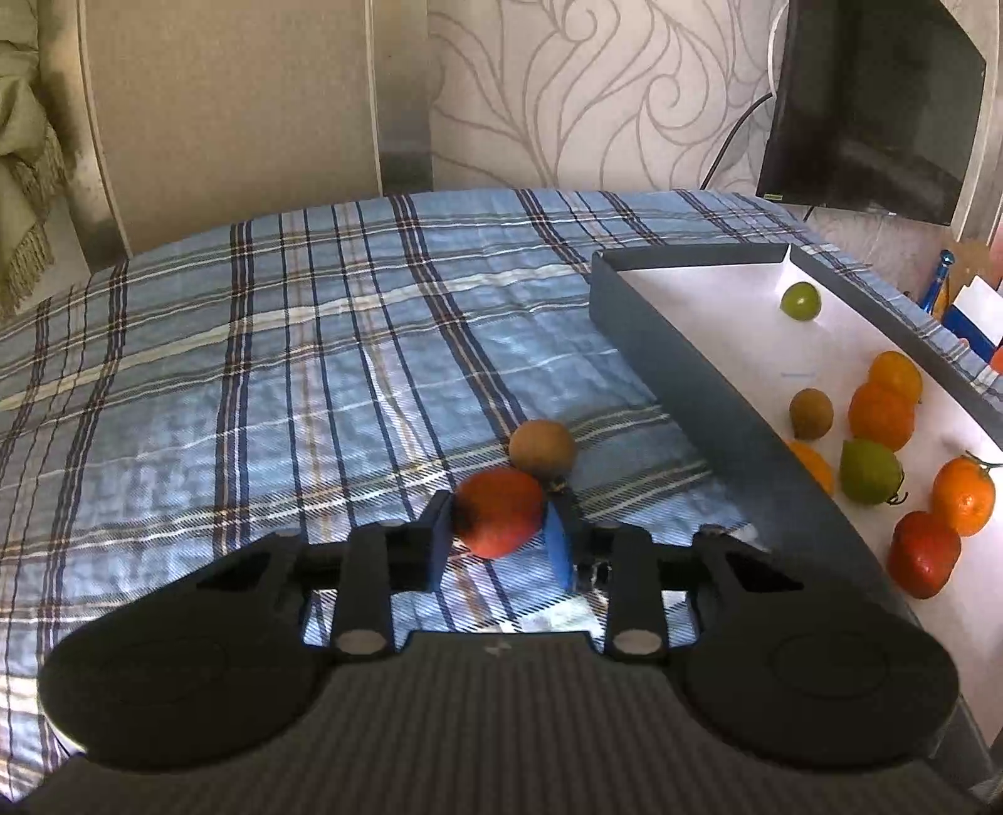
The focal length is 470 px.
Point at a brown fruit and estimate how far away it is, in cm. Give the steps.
Location: (541, 449)
Opposite edges: (514, 432), (573, 465)
Apparent size = sqrt((573 - 514)**2 + (465 - 432)**2) = 68 px
True size ~ 2.6 cm
Depth = focal length * true size / apparent size = 470 * 2.6 / 68 = 18.0 cm
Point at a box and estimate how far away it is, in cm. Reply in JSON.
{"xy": [689, 389], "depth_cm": 18.6}
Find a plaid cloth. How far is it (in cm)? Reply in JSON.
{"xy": [250, 375], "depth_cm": 22.5}
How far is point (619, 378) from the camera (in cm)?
22.8
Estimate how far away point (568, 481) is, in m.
0.181
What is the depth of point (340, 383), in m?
0.222
